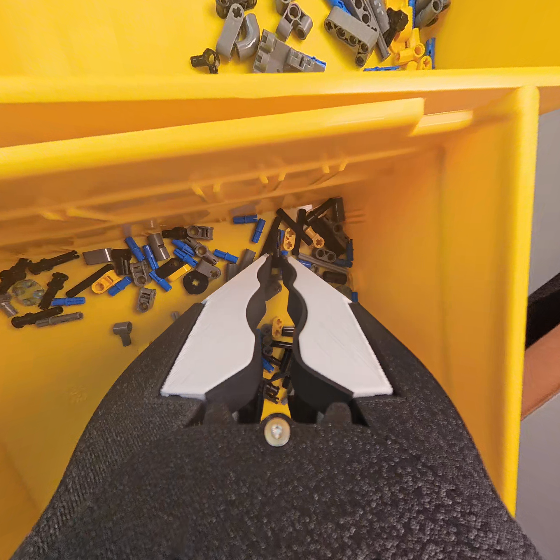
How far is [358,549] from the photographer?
0.122ft

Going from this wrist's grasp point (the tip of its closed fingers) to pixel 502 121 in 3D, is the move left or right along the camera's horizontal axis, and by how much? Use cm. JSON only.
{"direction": "right", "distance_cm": 6.8}

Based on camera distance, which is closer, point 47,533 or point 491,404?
point 47,533

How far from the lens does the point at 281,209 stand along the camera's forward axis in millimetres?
152

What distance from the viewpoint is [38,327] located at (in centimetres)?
14.5

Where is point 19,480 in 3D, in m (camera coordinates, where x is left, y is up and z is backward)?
(0.178, -0.137, -0.161)

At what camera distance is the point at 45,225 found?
0.282 ft

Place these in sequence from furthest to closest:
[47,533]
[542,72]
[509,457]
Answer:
[509,457]
[542,72]
[47,533]

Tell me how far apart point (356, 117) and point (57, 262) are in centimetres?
17.1

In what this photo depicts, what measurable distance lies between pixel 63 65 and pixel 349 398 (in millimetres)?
204

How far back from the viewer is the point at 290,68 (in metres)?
0.135

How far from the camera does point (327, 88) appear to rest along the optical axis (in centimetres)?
5.6

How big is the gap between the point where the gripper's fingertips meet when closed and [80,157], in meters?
0.111

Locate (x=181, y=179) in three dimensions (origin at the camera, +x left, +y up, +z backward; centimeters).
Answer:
(3.0, 3.1, -7.2)

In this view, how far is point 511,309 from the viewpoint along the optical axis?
0.082 m

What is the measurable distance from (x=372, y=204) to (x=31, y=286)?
0.676 feet

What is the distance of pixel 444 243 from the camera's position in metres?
0.100

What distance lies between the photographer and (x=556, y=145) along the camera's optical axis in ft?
0.612

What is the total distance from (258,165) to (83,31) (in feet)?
0.463

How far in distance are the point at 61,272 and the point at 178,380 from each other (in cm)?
13.2

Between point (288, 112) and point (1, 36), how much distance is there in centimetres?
17.1

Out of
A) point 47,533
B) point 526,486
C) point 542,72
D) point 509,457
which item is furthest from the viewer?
point 526,486

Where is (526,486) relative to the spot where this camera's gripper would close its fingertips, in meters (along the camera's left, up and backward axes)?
(-0.175, -0.161, -0.014)

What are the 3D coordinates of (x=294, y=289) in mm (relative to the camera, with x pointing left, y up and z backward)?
(-6, -4, -103)

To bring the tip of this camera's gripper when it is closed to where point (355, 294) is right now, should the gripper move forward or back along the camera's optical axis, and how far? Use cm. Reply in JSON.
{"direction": "forward", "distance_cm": 2.4}

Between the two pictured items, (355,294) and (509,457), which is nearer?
(509,457)

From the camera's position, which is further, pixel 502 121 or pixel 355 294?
pixel 355 294
